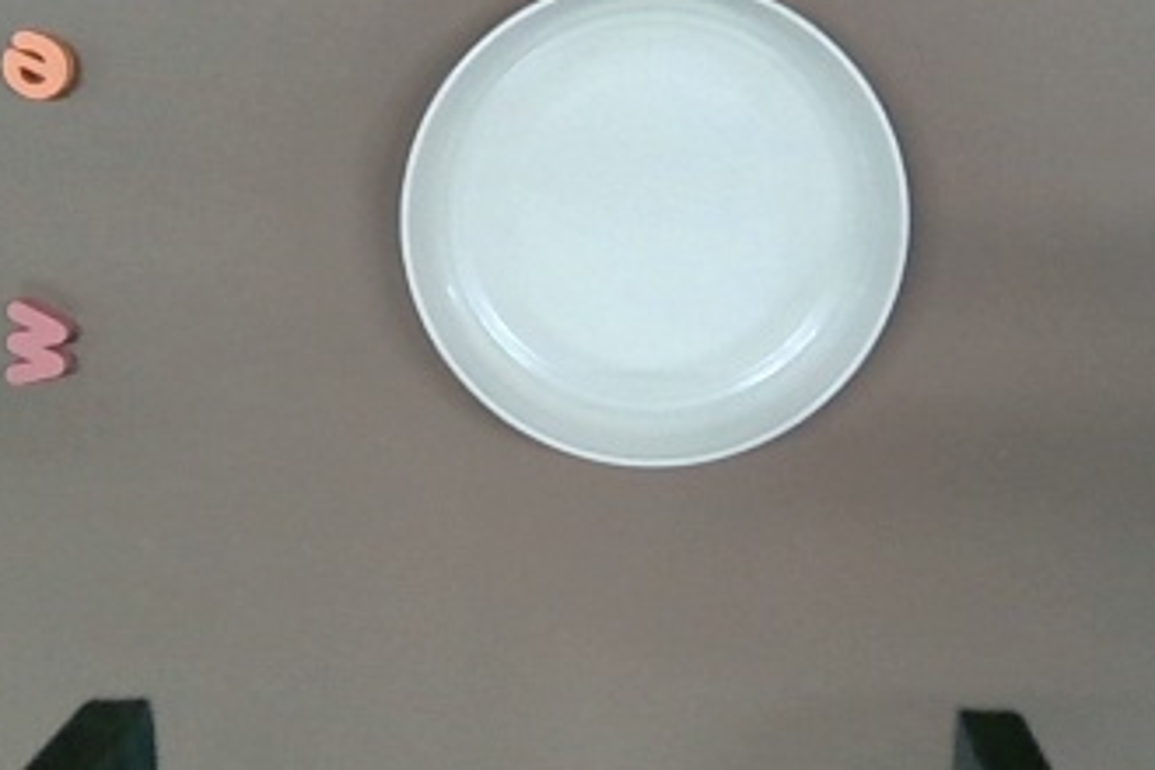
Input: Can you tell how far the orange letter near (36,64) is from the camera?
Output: It's 528 mm away.
